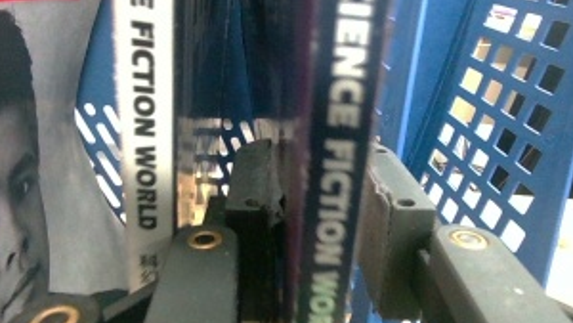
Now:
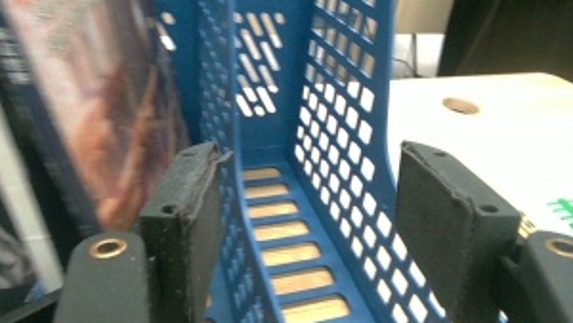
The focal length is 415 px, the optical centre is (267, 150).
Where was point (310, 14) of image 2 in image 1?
[425, 145]
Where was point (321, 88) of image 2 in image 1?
hidden
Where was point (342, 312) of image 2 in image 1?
out of view
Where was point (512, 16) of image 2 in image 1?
out of view
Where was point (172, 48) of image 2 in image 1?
hidden
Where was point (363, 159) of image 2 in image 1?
out of view
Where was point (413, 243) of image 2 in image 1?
on the gripper
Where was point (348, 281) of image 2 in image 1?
out of view
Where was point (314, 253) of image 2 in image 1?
out of view
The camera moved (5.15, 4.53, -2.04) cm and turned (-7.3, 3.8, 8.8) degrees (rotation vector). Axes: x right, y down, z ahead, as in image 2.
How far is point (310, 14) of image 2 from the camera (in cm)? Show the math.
Same point in image 1: (425, 145)
Lens distortion: small
With the camera's turn undone = (425, 145) rotated by (7.3, -3.8, -8.8) degrees = (390, 71)
Disparity in x = 390 − 310 = 80 px
Pixels from centre = 390 − 267 = 123 px
Depth = (focal length × move right − pixels from centre × move ahead) ÷ disparity = (415 × 5.15 − 123 × (-2.04)) ÷ 80 = (2137.25 − (-250.92)) ÷ 80 = 2388.17 ÷ 80 = 29.9 cm
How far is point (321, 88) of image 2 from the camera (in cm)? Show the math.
Same point in image 1: hidden, so can't triangulate
Estimated depth ≈ 30.0 cm
